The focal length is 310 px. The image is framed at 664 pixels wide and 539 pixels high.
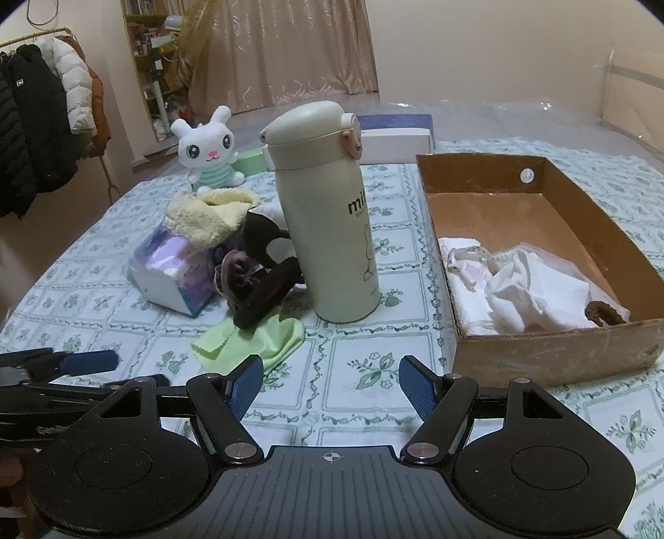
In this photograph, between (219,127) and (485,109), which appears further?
(485,109)

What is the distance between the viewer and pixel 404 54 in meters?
1.04

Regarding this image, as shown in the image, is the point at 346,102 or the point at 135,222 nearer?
the point at 135,222

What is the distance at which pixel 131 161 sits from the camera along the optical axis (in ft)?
4.89

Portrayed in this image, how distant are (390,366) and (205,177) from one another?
1.772 ft

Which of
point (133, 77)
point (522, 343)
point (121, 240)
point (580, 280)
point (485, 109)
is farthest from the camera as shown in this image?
point (133, 77)

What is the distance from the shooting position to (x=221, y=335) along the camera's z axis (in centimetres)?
28.4

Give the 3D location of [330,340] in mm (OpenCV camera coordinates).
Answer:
(1, 46, 266)

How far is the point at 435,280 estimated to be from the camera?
0.906ft

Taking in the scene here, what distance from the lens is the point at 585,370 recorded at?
16.5cm

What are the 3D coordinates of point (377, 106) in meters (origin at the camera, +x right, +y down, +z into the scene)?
(0.202, -0.763, 1.151)

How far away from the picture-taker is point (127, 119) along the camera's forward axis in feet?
4.49

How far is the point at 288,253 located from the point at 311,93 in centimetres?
195.9

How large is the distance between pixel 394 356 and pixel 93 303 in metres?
0.43

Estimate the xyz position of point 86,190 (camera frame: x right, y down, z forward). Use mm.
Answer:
(-1275, -505, 1209)

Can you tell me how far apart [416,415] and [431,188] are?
344mm

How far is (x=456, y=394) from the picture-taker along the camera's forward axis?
3.15 inches

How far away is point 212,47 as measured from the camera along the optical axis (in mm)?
1611

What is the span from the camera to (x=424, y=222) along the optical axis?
360 mm

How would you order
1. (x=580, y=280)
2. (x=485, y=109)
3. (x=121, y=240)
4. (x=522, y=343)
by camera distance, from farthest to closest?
1. (x=485, y=109)
2. (x=121, y=240)
3. (x=580, y=280)
4. (x=522, y=343)

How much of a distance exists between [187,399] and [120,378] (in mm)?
259

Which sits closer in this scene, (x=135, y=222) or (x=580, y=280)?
(x=580, y=280)

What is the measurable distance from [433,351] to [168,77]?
2.33 meters
